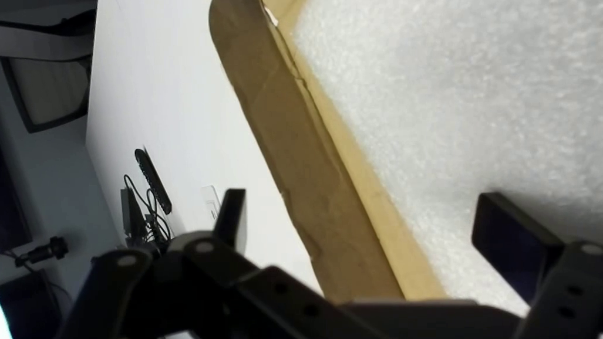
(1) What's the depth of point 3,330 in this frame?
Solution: Roughly 254.6cm.
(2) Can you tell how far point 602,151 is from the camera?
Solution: It's about 12.6cm away.
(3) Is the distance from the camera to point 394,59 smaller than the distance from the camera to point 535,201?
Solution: no
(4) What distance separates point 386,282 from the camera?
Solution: Around 22.5cm.
